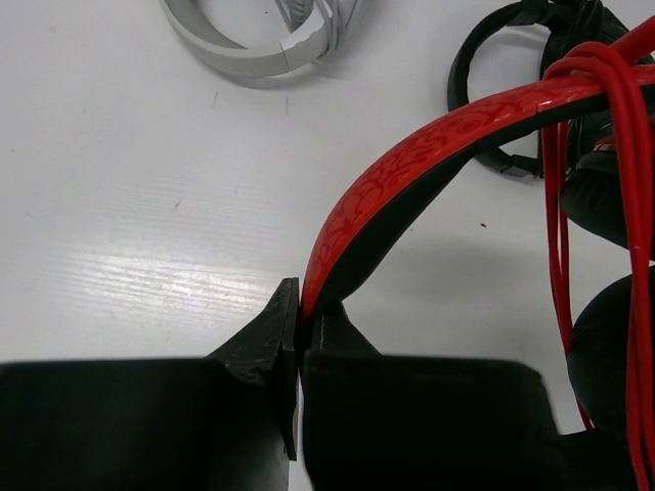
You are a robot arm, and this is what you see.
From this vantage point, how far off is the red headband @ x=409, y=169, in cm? 10 centimetres
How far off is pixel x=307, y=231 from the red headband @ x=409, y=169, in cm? 25 centimetres
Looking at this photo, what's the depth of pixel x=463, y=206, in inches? 15 inches
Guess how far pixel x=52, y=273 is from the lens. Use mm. 320 millimetres
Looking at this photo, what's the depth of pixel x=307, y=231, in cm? 35 centimetres
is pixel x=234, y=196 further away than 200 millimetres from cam yes
